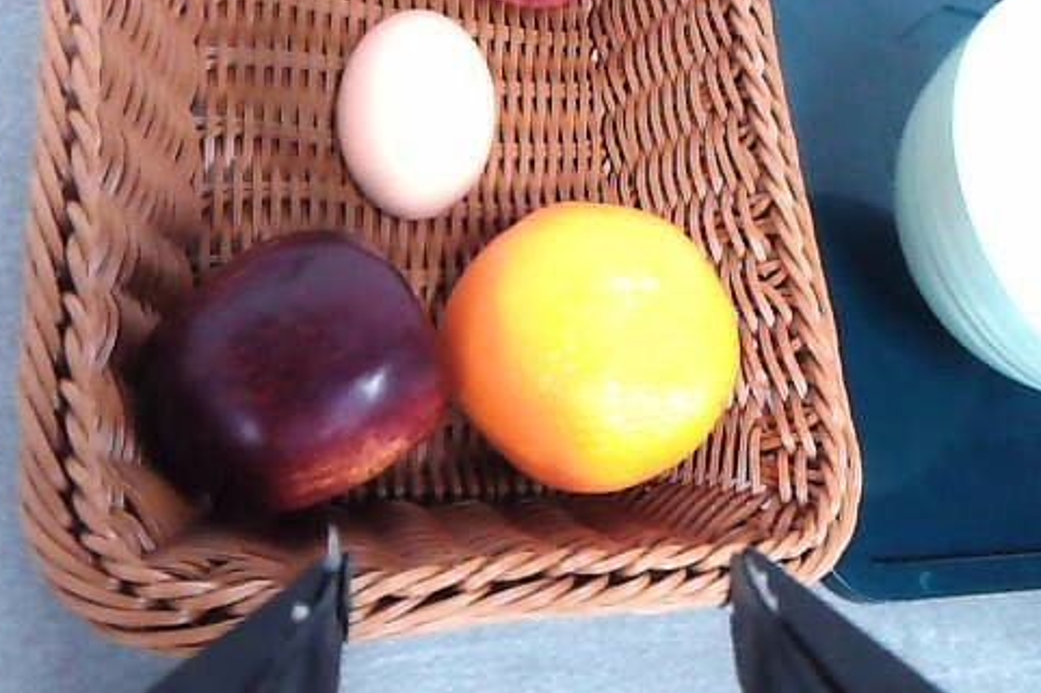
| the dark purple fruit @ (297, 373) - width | 65 millimetres |
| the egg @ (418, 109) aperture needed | 44 millimetres |
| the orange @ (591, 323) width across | 73 millimetres |
